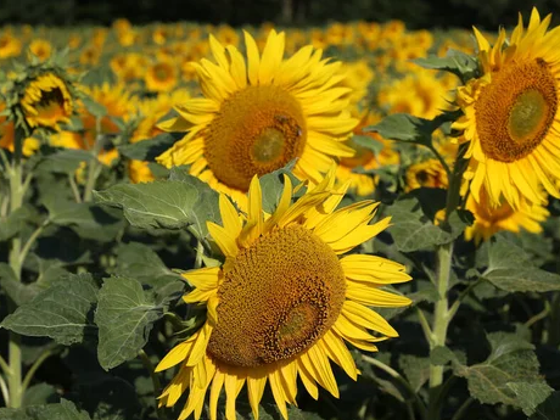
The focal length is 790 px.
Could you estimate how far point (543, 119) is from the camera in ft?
6.57

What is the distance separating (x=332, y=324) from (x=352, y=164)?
155 centimetres

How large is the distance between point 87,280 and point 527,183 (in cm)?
111

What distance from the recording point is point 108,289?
143 centimetres

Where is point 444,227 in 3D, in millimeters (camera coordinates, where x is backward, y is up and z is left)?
(-2008, -43, -420)

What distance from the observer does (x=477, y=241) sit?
2.59 meters

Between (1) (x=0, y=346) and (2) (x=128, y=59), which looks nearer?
(1) (x=0, y=346)

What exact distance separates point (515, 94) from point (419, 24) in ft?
109

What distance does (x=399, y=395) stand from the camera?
207 cm

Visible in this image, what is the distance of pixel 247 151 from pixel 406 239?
56 centimetres

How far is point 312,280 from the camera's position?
1.40 metres

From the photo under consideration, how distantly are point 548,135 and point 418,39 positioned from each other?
767 cm

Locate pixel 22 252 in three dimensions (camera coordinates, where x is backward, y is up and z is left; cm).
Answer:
(-245, -13, 78)

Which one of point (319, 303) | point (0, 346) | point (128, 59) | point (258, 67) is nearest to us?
point (319, 303)

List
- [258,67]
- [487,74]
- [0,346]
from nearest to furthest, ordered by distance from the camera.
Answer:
[487,74] < [258,67] < [0,346]

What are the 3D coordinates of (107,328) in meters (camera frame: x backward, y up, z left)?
(-1.38, -0.20, 0.30)

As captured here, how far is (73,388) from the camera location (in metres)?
2.18

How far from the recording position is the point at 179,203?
1.46 meters

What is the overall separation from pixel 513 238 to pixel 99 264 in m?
1.53

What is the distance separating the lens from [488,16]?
108 feet

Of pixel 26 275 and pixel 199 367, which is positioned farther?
pixel 26 275

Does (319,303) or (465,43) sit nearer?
(319,303)

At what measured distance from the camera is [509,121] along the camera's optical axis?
6.23ft
